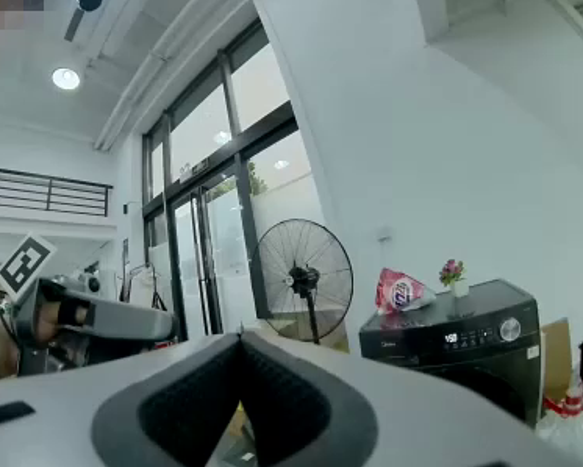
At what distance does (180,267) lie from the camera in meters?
3.227

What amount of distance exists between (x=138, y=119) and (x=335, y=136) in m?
4.201

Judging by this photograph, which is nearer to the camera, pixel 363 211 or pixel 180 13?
pixel 363 211

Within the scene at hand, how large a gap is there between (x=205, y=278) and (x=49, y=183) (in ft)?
12.376

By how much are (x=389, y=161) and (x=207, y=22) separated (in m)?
3.349

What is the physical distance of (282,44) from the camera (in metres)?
2.026

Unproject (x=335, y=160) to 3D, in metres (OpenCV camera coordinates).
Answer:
(0.337, -0.543, 1.740)

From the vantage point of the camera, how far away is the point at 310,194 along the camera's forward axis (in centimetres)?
220.4

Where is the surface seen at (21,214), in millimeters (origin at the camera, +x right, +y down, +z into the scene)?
(-4590, -258, 2431)

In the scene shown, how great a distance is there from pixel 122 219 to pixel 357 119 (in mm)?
4395

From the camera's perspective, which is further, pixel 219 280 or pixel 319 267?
pixel 219 280

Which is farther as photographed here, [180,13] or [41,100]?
[41,100]

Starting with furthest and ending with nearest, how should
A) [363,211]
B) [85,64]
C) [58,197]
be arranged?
[58,197] > [85,64] > [363,211]

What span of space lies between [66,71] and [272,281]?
4843 millimetres

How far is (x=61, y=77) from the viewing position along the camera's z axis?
238.2 cm

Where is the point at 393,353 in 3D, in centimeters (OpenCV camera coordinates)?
(35.5, 40.5, 76.0)

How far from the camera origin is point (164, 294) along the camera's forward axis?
11.027 ft

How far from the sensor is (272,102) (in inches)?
97.40

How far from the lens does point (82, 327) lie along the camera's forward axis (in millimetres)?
149

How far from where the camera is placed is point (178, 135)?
3568 mm

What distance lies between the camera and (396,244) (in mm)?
1505

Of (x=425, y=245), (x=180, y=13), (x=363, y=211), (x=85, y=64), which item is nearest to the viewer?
(x=425, y=245)

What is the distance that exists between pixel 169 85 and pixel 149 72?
1.368 feet
